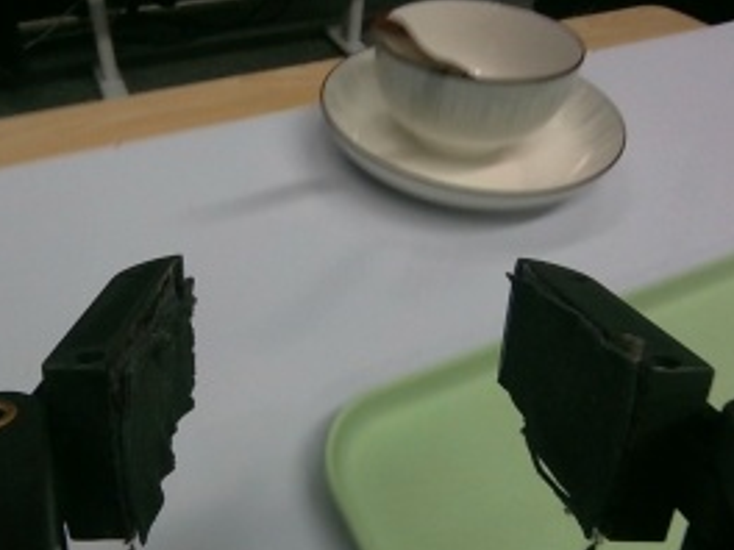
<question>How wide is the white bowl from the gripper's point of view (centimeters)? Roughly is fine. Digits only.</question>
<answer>10</answer>
